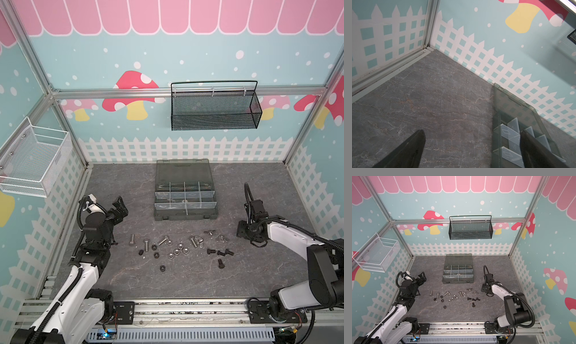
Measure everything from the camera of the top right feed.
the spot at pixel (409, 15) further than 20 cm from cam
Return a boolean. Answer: True
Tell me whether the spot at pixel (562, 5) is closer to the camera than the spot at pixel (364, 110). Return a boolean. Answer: False
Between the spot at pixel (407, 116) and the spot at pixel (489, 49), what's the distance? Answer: 43.1 cm.
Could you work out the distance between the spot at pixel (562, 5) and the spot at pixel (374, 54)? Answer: 66.4 cm.
